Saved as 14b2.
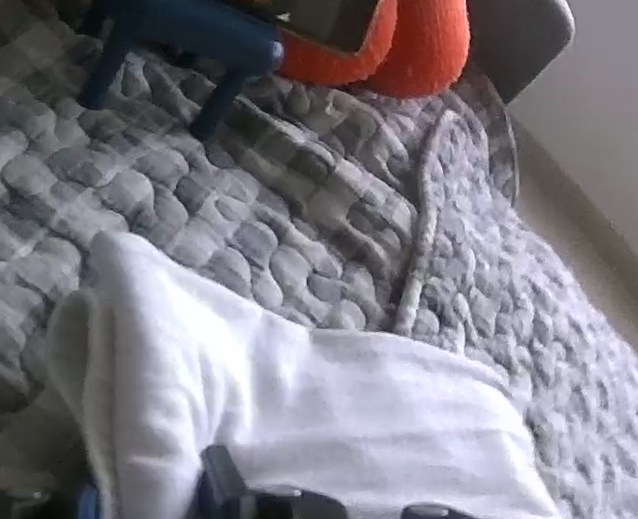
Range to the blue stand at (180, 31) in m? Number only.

0.246

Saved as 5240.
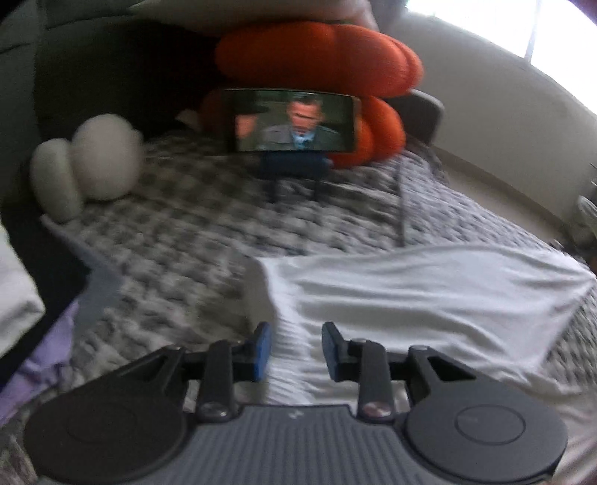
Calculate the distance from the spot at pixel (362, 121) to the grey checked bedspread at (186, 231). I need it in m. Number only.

0.301

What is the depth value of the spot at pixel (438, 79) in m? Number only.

1.474

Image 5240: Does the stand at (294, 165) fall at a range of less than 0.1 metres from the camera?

No

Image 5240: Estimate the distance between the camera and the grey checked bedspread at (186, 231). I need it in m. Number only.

0.271

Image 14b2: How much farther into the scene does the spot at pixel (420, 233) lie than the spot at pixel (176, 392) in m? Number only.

0.185

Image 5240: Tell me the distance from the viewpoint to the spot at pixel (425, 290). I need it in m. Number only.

0.234

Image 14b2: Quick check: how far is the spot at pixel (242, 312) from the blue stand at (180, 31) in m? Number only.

0.122

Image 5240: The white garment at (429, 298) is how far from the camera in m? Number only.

0.222

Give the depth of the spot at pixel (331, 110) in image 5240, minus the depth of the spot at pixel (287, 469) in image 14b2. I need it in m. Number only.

0.124

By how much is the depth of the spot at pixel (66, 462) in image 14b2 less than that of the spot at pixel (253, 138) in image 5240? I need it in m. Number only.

0.123

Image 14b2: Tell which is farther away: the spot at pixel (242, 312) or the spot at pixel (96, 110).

spot at pixel (96, 110)

